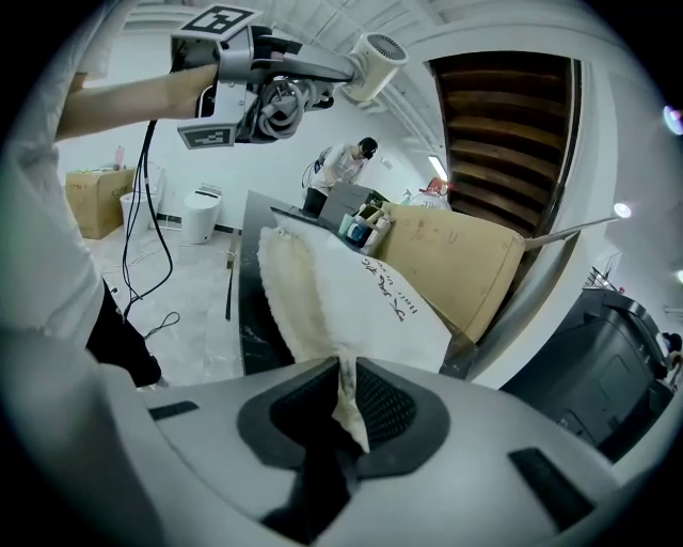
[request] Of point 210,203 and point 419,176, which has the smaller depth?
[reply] Point 210,203.
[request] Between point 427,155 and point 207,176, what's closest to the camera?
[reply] Point 207,176.
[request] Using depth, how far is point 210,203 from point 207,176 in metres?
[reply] About 0.58 metres.
